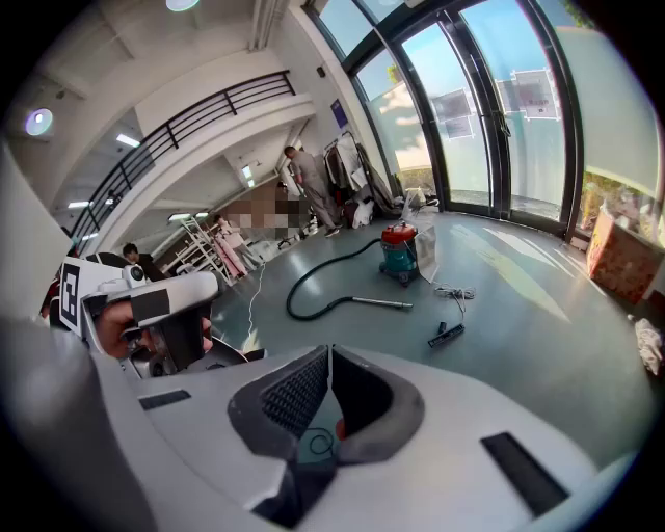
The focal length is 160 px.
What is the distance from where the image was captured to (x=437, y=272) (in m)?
1.170

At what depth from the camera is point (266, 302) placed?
1.845 meters

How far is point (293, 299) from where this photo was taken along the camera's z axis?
5.477ft

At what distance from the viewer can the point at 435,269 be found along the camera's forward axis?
1.112m

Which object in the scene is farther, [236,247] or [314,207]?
[236,247]

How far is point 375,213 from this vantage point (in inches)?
99.09

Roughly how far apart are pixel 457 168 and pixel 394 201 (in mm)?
1016

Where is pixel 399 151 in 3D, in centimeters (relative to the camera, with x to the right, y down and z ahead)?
(100.4, -173.6, 194.4)

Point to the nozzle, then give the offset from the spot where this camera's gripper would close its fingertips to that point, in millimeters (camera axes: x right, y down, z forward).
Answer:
[446,334], offset (643, 326, 620)

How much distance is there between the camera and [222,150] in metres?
1.908

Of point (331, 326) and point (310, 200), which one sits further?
point (310, 200)

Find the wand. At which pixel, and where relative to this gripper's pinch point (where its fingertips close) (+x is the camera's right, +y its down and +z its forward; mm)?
[381,302], offset (383, 226, 1048)

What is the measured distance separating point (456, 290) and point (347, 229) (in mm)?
2041

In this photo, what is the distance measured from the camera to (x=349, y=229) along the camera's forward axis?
2.651m

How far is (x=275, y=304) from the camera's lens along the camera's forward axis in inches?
67.93

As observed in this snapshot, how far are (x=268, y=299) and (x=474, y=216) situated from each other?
2811 millimetres

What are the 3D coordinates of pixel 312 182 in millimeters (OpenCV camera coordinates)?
(-320, -1312, 2263)

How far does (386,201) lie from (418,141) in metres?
0.960

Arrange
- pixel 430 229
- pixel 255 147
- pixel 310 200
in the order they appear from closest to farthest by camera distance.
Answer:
pixel 430 229 < pixel 310 200 < pixel 255 147
